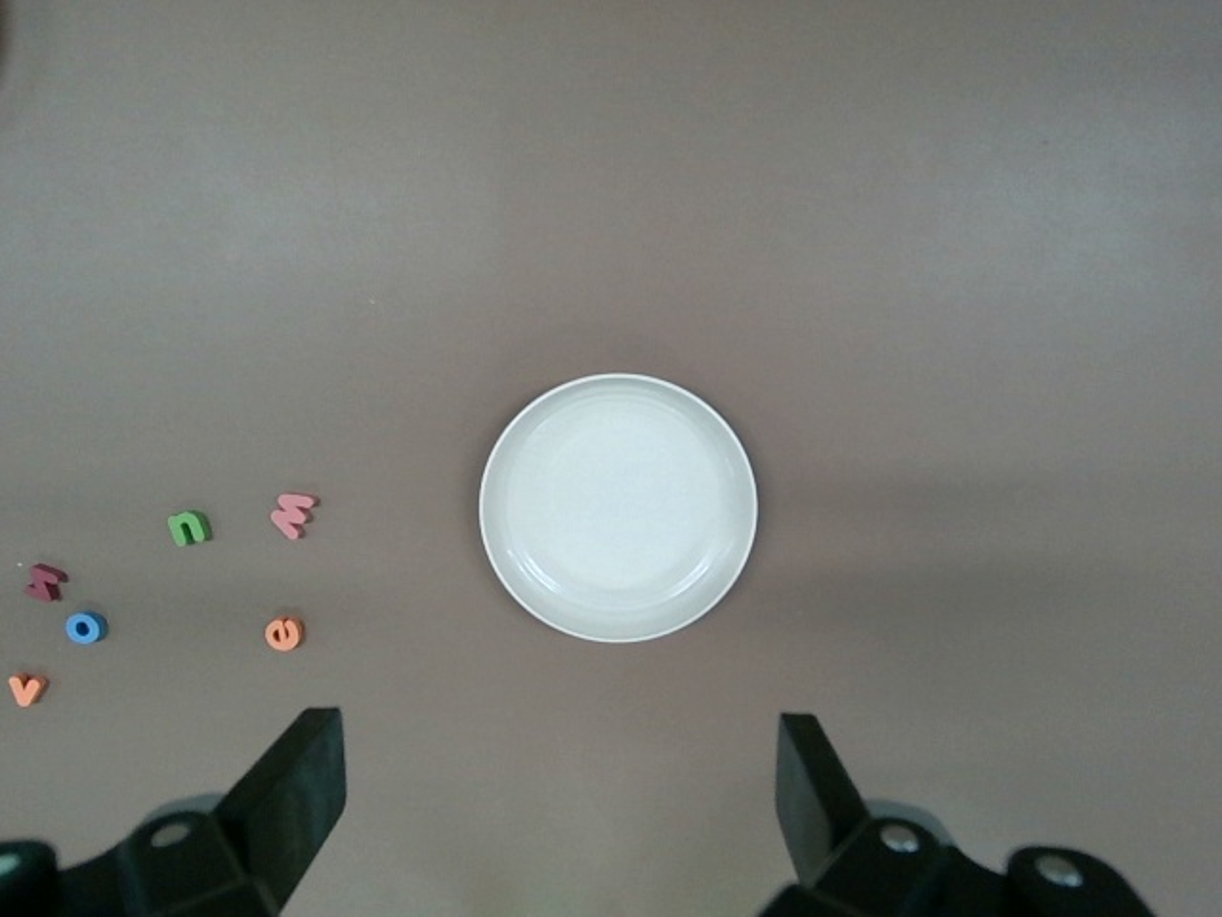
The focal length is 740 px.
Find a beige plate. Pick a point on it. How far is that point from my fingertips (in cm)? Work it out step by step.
Where the fingertips would meet: pixel (567, 730), depth ≈ 16.4 cm
Beige plate: pixel (615, 509), depth ≈ 54.9 cm
Forward = object depth - fingertip depth = 54.9 - 16.4 = 38.5 cm
Right of the fingertips ≈ 1.1 cm
Down from the fingertips ≈ -2.5 cm
Distance = √(forward² + right² + down²) = √(38.5² + 1.1² + (-2.5)²) = 38.6 cm
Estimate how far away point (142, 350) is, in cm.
53.2
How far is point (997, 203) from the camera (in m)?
0.513
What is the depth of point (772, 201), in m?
0.513
